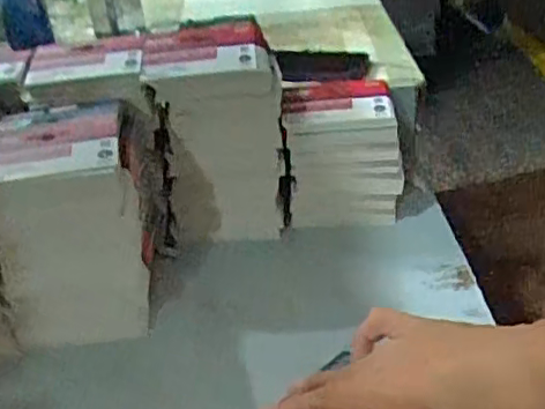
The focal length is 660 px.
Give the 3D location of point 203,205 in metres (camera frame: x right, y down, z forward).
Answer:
(-0.063, 0.001, 0.611)

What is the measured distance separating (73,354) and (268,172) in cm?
22.9

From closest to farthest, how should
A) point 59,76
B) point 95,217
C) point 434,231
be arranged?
point 95,217 < point 59,76 < point 434,231

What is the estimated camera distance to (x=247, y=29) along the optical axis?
22.88 inches

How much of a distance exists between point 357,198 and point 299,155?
0.232 ft

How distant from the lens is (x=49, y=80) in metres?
0.553

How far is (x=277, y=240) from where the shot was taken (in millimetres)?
625

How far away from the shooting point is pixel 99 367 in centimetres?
50.1

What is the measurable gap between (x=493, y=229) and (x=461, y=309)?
0.406m

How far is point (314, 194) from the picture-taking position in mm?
617

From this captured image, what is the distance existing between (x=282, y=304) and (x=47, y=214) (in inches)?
7.83

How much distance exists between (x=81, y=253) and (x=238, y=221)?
167mm

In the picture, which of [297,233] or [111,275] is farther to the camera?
[297,233]

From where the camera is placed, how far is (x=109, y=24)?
0.924m

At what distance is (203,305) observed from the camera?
546mm

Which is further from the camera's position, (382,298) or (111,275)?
(382,298)

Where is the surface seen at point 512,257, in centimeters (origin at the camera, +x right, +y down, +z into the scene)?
(34.3, 7.5, 94.6)

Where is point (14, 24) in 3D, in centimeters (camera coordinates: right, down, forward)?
(-34.8, -24.2, 89.7)

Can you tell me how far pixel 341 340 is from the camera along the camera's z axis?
516 millimetres

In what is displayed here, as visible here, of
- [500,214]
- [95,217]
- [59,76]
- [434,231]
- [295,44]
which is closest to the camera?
[95,217]

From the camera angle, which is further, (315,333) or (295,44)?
(295,44)

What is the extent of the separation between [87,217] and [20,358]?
0.409ft

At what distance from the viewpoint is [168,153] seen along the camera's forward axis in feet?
1.943
